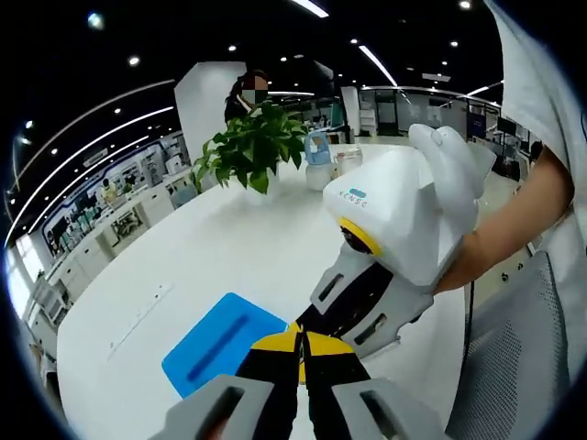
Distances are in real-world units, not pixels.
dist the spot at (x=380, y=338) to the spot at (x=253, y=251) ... 375 mm.
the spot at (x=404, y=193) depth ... 71 mm.
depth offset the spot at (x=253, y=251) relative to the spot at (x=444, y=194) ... 380 mm.
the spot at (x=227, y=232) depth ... 539 mm.
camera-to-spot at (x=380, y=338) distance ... 105 mm.
